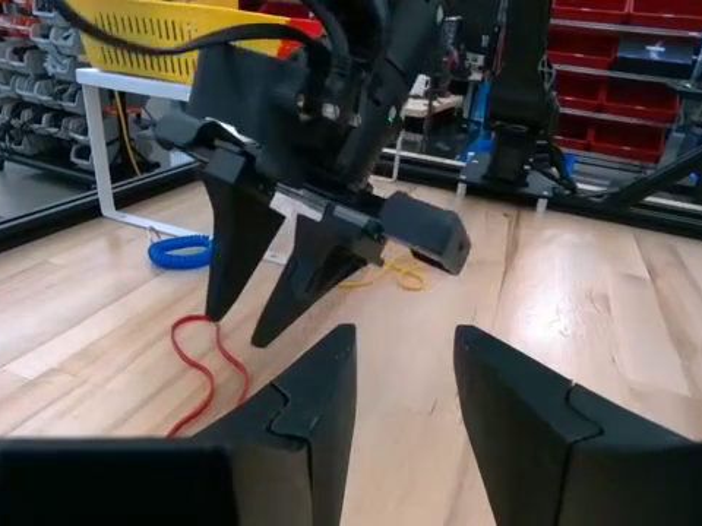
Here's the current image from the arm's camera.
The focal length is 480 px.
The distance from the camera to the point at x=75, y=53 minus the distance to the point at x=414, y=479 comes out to 2.181 m.
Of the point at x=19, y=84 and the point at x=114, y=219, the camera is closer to the point at x=114, y=219.
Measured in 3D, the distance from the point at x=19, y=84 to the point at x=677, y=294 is 3.289 m.
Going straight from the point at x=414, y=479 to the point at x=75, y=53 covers 2.844 m.
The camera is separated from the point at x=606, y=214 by 0.600 m.
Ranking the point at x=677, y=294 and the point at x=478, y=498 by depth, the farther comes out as the point at x=677, y=294.
